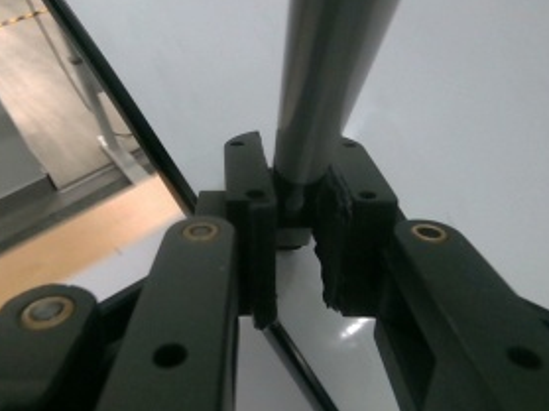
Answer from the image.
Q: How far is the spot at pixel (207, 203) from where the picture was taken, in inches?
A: around 3.8 in
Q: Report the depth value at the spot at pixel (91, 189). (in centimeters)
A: around 146.5 cm
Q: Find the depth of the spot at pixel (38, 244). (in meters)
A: around 0.364 m
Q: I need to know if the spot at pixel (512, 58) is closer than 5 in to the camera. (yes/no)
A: no
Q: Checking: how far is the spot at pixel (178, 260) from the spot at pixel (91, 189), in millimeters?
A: around 1527 mm
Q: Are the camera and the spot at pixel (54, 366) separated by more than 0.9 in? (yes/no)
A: yes
